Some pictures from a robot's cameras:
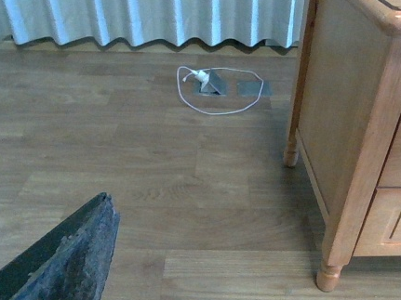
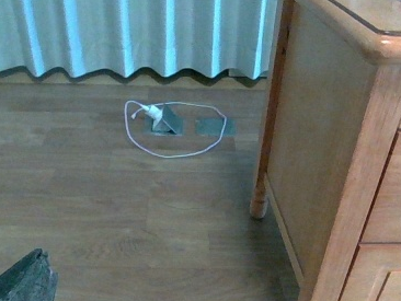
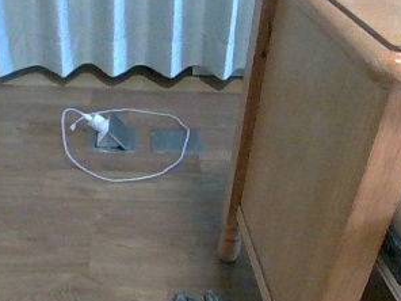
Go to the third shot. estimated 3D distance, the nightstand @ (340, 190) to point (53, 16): 46 inches.
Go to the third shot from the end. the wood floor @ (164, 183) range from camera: 36 inches.
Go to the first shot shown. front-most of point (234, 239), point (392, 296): Point (392, 296).
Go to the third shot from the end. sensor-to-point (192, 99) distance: 48 inches.
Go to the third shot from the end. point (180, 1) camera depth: 56 inches.
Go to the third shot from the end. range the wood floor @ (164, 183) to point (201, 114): 13 inches.
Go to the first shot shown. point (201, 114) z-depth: 46 inches.
